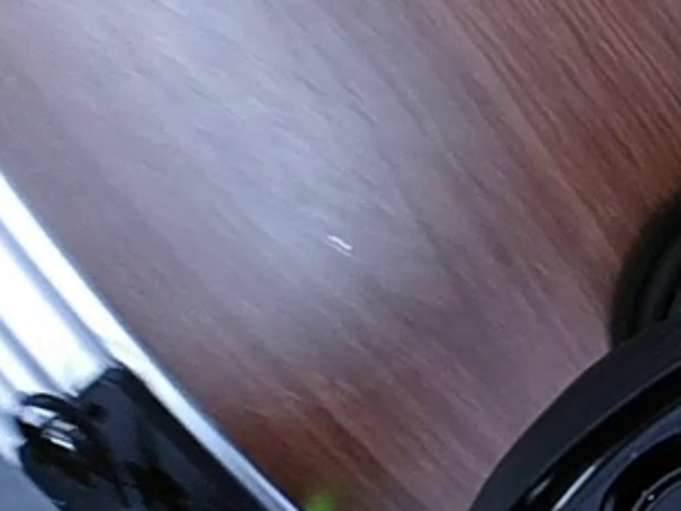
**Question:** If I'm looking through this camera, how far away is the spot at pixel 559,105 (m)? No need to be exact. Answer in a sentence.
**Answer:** The spot at pixel 559,105 lies at roughly 0.20 m from the camera.

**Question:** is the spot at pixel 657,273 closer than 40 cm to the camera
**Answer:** Yes.

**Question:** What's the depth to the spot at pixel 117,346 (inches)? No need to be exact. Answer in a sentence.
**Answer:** The estimated depth of the spot at pixel 117,346 from the camera is 10 in.

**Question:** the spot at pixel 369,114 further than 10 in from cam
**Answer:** No.

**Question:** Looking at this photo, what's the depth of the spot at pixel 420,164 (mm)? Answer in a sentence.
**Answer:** The spot at pixel 420,164 sits 211 mm from the camera.

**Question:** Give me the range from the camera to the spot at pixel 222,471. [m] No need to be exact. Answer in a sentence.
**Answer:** The spot at pixel 222,471 appears at a camera distance of 0.26 m.

